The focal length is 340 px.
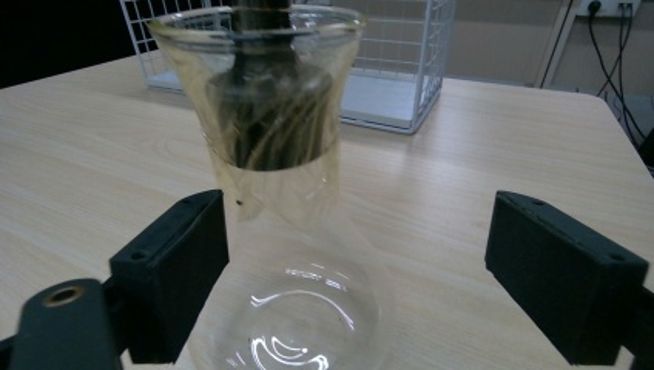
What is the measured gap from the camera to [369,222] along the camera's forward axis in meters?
0.240

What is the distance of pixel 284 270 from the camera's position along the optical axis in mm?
204

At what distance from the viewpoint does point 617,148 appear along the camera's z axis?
323 millimetres

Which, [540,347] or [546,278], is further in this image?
[540,347]

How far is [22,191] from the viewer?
27.9cm

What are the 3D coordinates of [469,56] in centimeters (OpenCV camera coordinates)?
(63.5, -57.0, 147.9)

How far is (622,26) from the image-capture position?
3.961 ft

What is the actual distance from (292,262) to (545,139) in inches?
11.37

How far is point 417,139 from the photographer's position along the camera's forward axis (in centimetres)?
34.0

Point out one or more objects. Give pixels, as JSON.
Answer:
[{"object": "clear glass flask", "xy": [289, 255]}]

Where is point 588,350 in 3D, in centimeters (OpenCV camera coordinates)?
(5.5, 3.5, 6.9)

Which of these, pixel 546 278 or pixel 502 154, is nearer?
pixel 546 278

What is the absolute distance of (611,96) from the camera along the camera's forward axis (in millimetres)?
1317

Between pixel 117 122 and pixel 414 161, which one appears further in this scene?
pixel 117 122

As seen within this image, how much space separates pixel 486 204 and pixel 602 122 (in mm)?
236

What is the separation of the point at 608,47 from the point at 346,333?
1.626m

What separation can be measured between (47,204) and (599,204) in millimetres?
430

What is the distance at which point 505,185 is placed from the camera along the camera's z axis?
0.273m
